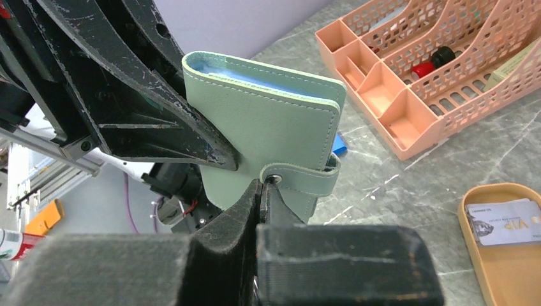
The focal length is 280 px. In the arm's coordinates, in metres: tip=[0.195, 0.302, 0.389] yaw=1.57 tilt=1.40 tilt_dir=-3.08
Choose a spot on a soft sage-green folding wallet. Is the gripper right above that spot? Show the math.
Soft sage-green folding wallet: pixel (273, 105)
Going straight down, the gripper lands at: (346, 269)
Error right in the picture: about 0.020 m, after correcting for the viewing angle (in raw pixels, the point is left of the landing spot)
Error up in the picture: about 0.016 m
Picture right, in the arm's axes = (cos(yaw), sin(yaw)) = (cos(1.57), sin(1.57)) = (0.001, 1.000)
Picture up, in the arm's axes = (-sin(yaw), cos(yaw)) = (-1.000, 0.001)
Move = error right * picture right + error up * picture up = 0.020 * (0.001, 1.000) + 0.016 * (-1.000, 0.001) = (-0.016, 0.020) m
Target = tip + move = (0.195, 0.302) + (-0.016, 0.020) = (0.179, 0.322) m
Distance to move = sqrt((-0.016)^2 + 0.020^2) = 0.026 m
Lined up (within 0.02 m)? 0.026 >= 0.02, so no
